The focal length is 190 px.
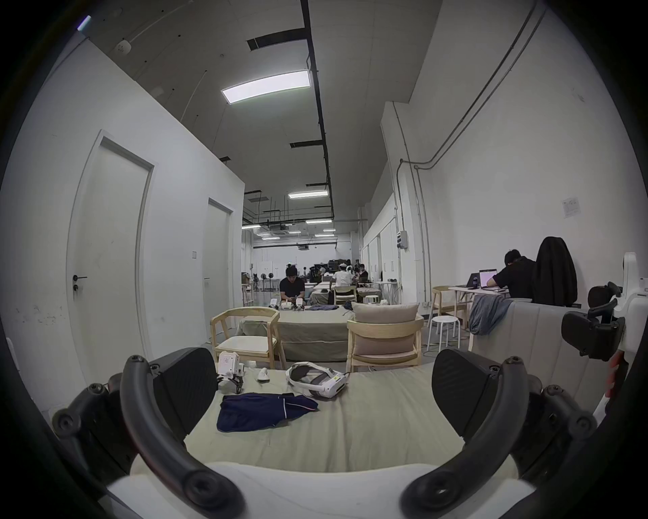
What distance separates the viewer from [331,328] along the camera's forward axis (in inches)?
79.25

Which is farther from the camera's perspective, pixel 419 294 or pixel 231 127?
pixel 231 127

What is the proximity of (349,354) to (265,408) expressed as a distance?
0.879 m

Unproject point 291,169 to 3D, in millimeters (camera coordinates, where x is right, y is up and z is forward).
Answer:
(-1350, 3709, 7274)

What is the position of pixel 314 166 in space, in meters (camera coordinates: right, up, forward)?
(-0.400, 3.765, 7.172)

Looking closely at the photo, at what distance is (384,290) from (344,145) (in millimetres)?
5034

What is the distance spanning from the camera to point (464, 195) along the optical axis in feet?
8.423

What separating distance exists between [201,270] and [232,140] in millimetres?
4742

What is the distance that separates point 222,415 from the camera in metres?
0.509

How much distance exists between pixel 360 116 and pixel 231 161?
4.797 meters

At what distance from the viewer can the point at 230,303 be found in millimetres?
3384

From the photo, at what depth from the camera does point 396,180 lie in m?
4.302

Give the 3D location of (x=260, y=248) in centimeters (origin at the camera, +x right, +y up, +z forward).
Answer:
(-270.8, 50.2, 780.6)

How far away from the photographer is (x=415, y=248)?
3612mm

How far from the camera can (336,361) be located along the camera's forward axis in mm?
1999

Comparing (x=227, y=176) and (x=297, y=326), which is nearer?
(x=297, y=326)

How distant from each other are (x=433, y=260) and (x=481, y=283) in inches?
70.34

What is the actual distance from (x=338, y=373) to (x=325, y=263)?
22.203ft

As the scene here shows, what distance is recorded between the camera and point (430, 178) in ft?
11.739

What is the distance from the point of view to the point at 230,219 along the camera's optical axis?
3.486m

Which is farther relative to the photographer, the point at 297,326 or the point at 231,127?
the point at 231,127

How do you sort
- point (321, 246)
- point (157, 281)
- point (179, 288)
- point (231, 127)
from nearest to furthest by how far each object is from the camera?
point (157, 281), point (179, 288), point (231, 127), point (321, 246)

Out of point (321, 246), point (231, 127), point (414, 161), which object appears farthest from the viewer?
point (321, 246)
